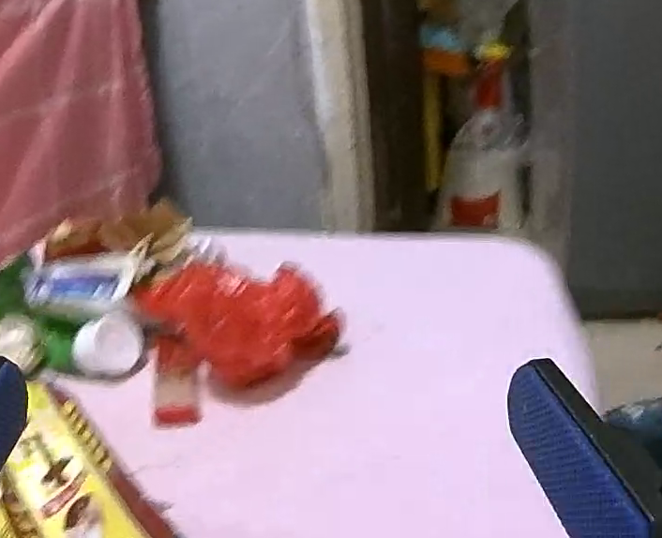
the red bag seen at (257,320) z distance from camera (inches): 10.7
the cloth seen at (407,507) z distance from camera (inches): 8.3
the small red-and-white packet seen at (177,390) z distance from camera (inches): 11.0
the yellow carton seen at (88,526) z distance from camera (inches): 6.9
the spot at (342,42) z distance from camera (inches): 26.5
the spot at (127,270) z distance from camera (inches): 12.2
the small red-and-white packet seen at (177,390) → the spot at (283,405) length (inches): 2.1
the spot at (496,66) observed depth (inches): 59.0
